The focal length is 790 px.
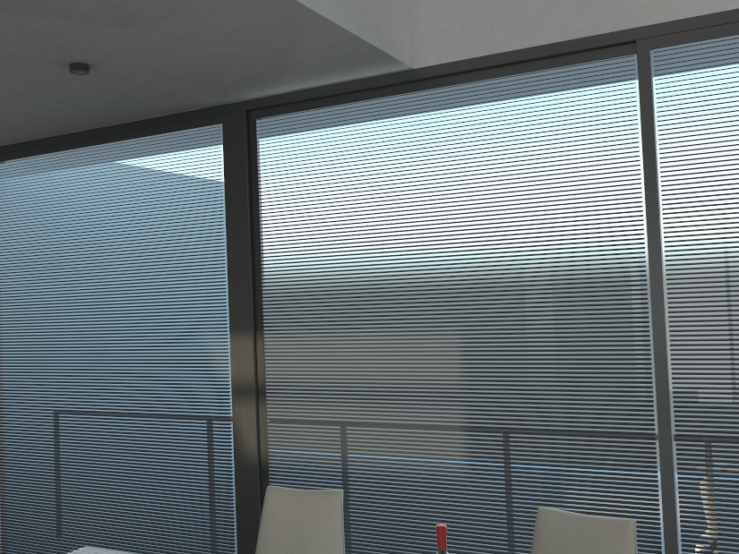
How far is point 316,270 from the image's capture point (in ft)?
12.8

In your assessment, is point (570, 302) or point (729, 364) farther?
point (570, 302)

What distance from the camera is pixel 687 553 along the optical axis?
310 cm

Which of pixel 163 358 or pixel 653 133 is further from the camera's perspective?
pixel 163 358

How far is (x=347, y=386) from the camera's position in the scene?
3791 mm

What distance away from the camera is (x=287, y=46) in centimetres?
324

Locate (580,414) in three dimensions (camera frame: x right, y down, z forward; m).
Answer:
(0.87, 0.57, 3.31)

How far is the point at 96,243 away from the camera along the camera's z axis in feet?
14.9

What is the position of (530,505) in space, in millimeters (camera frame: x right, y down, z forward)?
(680, 963, 3370)

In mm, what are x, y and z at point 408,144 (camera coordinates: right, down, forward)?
(178, -615, 3675)

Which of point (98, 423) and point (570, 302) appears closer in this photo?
point (570, 302)

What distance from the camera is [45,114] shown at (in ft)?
13.7

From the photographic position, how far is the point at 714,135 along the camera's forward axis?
10.0 feet

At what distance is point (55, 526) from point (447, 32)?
3.56m

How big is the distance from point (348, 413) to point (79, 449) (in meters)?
1.80

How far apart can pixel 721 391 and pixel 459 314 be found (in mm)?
1092

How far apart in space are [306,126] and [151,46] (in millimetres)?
943

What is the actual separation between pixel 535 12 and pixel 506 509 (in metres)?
2.13

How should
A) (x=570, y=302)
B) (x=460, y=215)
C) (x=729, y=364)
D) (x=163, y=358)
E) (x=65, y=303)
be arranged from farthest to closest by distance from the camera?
1. (x=65, y=303)
2. (x=163, y=358)
3. (x=460, y=215)
4. (x=570, y=302)
5. (x=729, y=364)

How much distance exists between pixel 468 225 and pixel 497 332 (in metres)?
0.48

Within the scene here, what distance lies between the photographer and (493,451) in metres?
3.48

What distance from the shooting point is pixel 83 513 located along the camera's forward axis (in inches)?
180

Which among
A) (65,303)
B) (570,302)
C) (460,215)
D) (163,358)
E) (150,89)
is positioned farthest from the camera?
(65,303)
